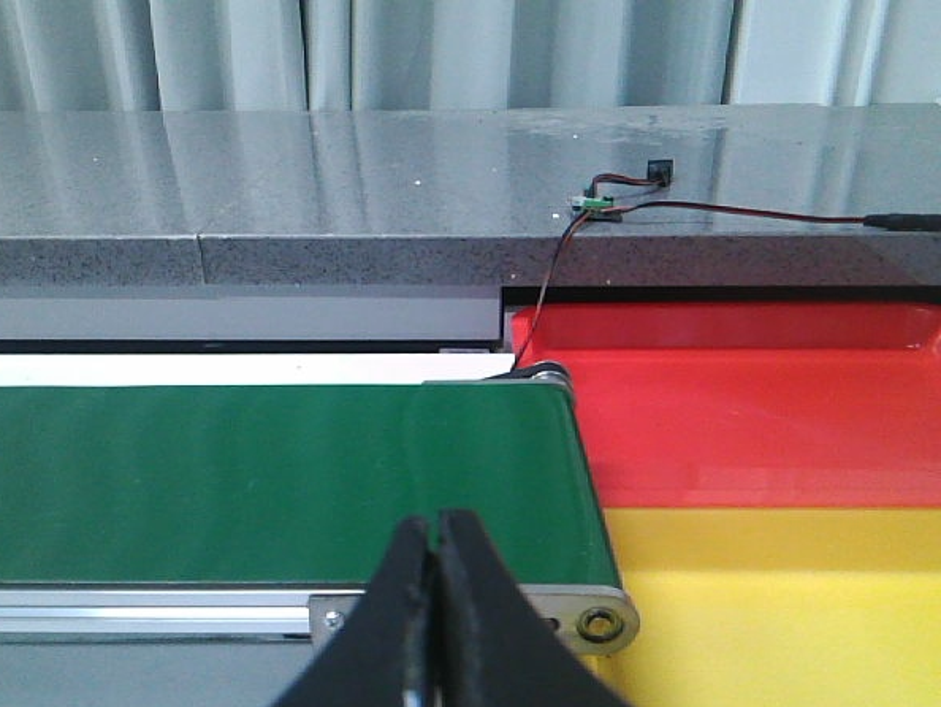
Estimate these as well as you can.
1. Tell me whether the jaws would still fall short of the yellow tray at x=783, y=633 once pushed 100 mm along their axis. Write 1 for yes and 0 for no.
1
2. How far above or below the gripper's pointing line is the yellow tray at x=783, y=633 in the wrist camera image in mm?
It's 156 mm down.
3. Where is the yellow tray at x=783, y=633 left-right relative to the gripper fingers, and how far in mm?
From here, 147 mm to the right.
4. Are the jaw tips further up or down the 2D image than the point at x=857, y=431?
In the 2D image, the jaw tips appear further down.
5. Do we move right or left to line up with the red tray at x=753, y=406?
My answer: right.
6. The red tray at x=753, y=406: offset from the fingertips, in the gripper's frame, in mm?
Move the gripper 206 mm to the right, 136 mm down and 374 mm forward.
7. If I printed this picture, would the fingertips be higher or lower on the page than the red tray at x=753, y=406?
In the picture, the fingertips appear lower than the red tray at x=753, y=406.
